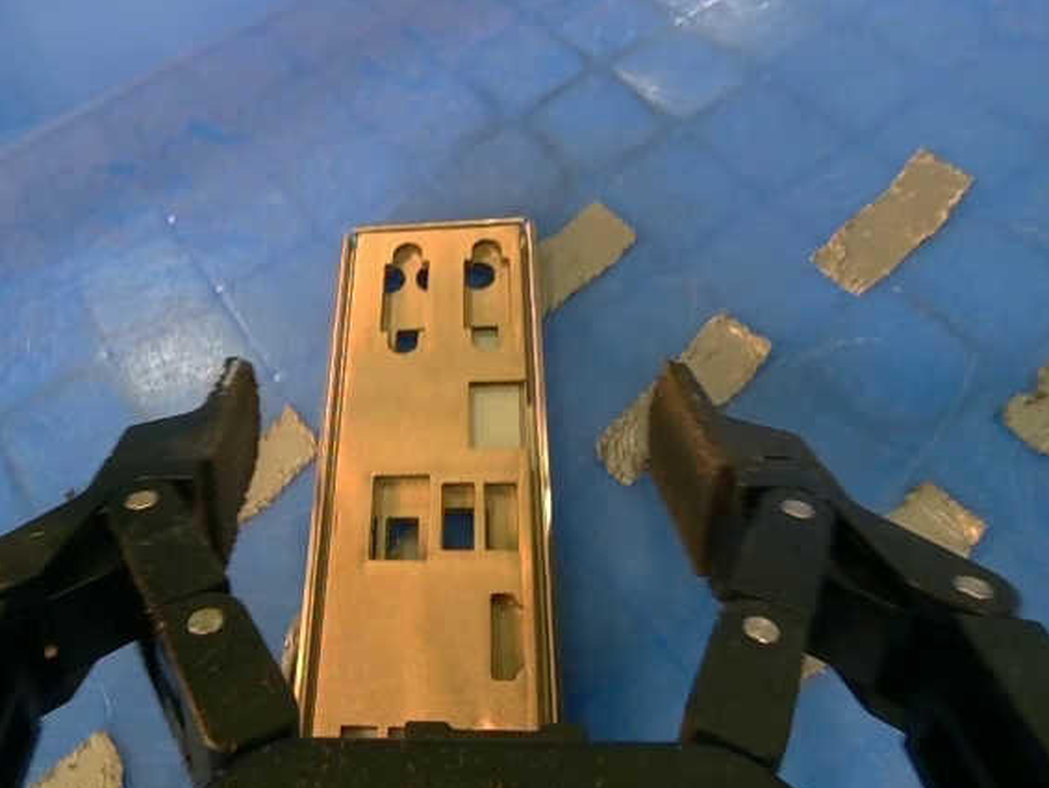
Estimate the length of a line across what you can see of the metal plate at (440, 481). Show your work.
True size ≈ 5.3 cm
Edge pixels: (319, 483), (547, 473)
Apparent size = √((547 - 319)² + (483 - 473)²) = 228 px
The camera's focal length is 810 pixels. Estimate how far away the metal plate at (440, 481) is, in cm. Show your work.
Depth = focal length · true size / apparent size = 810 · 5.3 / 228 = 18.8 cm
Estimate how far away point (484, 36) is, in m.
0.284
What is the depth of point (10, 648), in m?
0.097
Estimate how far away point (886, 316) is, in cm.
19.7
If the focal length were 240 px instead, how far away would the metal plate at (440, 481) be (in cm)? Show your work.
Depth = focal length · true size / apparent size = 240 · 5.3 / 228 = 5.6 cm
